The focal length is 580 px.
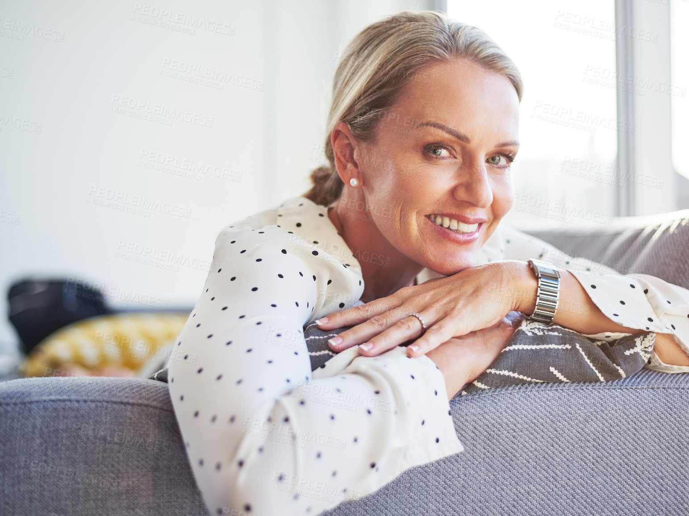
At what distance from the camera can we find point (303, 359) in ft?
2.65

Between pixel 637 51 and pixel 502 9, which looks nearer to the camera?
pixel 637 51

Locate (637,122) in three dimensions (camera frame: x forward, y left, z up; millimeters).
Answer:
(2478, -1246, 578)

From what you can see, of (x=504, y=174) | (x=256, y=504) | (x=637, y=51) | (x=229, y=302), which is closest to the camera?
(x=256, y=504)

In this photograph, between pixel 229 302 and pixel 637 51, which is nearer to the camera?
pixel 229 302

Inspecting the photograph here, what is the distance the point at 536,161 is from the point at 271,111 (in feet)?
6.49

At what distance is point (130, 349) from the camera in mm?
2462

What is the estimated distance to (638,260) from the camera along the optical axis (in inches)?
52.4

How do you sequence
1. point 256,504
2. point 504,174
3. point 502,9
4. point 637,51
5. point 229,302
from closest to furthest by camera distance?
point 256,504 < point 229,302 < point 504,174 < point 637,51 < point 502,9

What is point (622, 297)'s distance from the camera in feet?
3.42

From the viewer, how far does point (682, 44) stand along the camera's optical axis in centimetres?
233

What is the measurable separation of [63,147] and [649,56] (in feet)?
10.2

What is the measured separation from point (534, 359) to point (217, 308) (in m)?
0.50

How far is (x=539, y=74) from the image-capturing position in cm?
290

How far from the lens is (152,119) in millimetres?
3762

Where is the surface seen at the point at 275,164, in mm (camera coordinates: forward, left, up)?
(4207, 502, 681)

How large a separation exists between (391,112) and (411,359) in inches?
23.0

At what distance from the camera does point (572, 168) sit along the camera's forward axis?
2.76m

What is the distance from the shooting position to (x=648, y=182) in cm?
248

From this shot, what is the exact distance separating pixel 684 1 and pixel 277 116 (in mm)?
2627

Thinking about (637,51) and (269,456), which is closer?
(269,456)

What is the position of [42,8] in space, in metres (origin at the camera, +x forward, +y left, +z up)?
(3.38, 1.76, 1.46)

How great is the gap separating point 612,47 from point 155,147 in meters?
2.72
